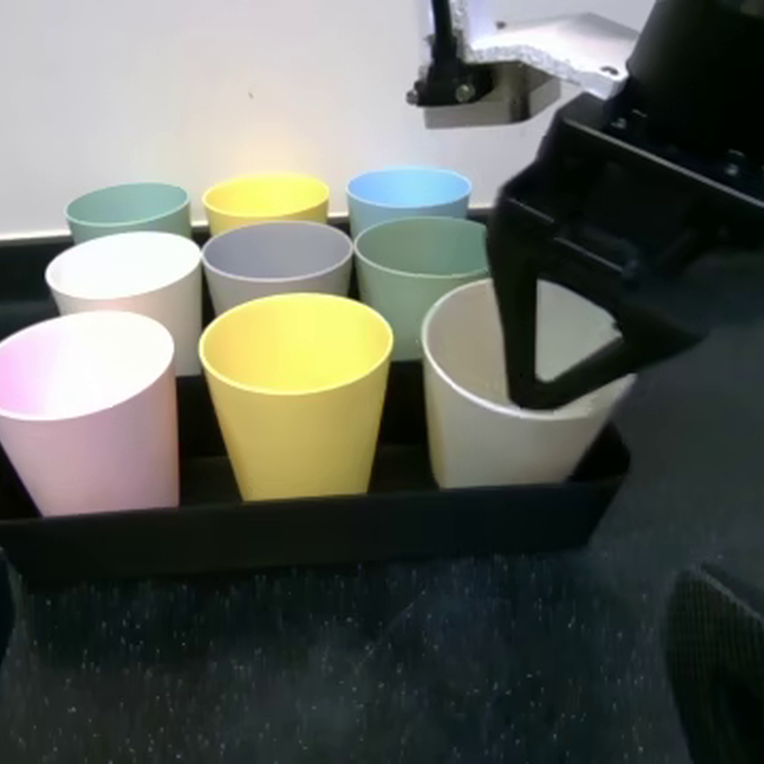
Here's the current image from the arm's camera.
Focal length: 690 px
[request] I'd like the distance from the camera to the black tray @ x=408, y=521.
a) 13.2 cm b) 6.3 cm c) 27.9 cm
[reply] c
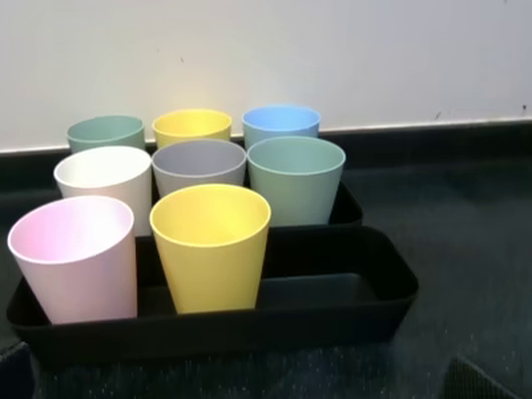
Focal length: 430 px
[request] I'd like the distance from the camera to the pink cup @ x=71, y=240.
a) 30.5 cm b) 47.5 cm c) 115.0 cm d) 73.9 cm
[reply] a
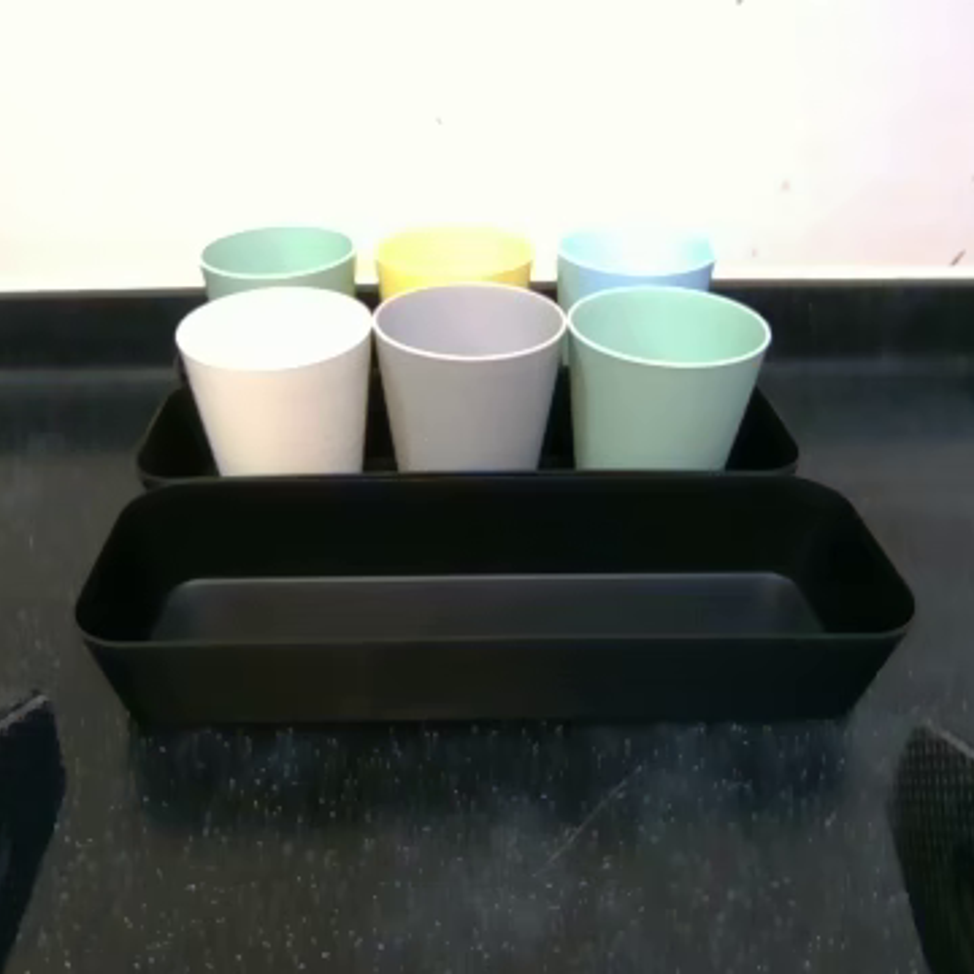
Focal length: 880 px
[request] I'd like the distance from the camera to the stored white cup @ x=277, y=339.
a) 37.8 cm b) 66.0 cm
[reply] a
